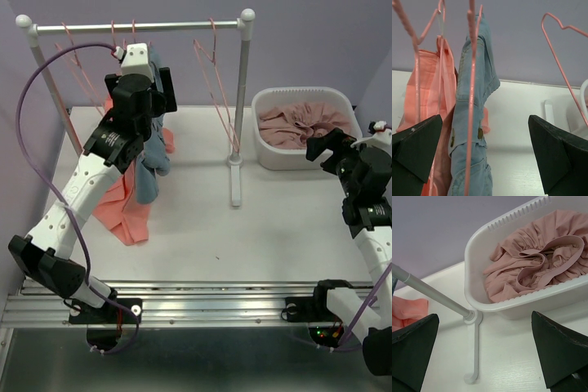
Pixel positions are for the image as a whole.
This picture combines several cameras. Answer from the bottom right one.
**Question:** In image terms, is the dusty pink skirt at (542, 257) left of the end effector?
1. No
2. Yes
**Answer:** 1

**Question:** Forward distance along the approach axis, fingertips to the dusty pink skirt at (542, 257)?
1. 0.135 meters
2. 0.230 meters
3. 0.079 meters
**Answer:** 2

